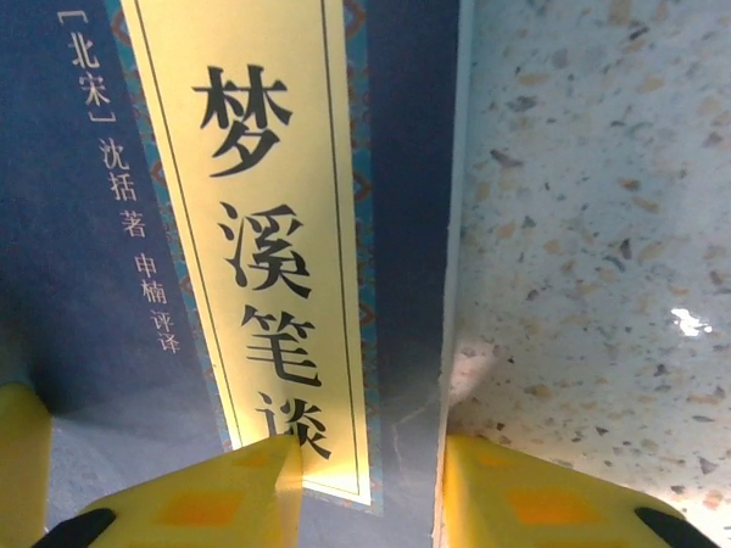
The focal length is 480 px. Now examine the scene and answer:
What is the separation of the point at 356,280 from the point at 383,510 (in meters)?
0.054

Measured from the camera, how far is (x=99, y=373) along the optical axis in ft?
0.330

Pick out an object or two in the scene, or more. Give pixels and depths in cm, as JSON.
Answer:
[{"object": "yellow title label", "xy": [263, 228], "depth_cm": 7.2}]

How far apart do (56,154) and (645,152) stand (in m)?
0.087

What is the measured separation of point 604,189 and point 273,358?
0.058 metres

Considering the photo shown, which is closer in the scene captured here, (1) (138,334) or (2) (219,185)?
(2) (219,185)

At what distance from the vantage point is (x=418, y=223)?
0.216 feet

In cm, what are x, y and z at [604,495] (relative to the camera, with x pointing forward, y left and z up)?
(6.6, -3.3, -3.1)

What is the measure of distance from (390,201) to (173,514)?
0.173ft

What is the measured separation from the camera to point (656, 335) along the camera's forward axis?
0.236ft

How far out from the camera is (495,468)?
2.92 inches

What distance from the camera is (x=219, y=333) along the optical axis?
0.276ft

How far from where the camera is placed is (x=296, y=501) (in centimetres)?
8.7

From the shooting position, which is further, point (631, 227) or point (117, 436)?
point (117, 436)

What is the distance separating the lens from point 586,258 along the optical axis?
6.9cm

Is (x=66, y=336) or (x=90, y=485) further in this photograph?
(x=90, y=485)

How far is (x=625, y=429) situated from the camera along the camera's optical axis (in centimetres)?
8.1

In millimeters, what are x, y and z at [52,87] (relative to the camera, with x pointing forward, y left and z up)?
(70, 46, 28)
